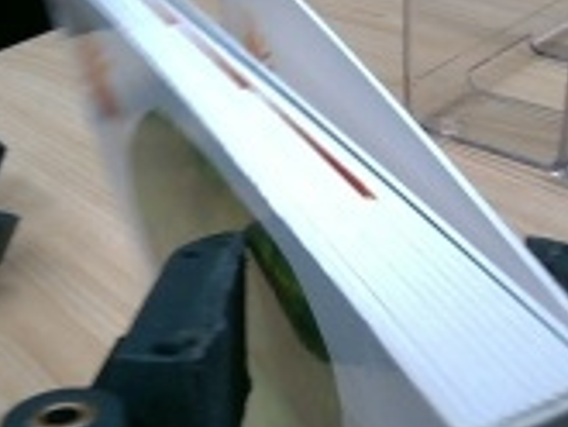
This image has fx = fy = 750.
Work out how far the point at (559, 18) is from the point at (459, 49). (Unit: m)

Roughly 0.089 m

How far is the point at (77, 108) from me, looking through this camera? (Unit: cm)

Roughly 41.8 cm

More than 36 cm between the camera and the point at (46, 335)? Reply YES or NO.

NO

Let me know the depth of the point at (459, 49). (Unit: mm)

Roughly 350 mm

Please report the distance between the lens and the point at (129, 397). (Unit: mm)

Roughly 74 mm

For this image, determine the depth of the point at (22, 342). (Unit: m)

Roughly 0.265 m

